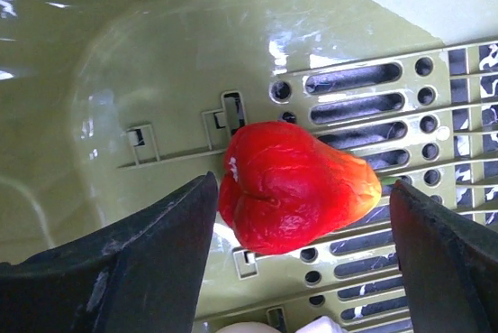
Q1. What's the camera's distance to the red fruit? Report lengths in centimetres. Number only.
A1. 15.3

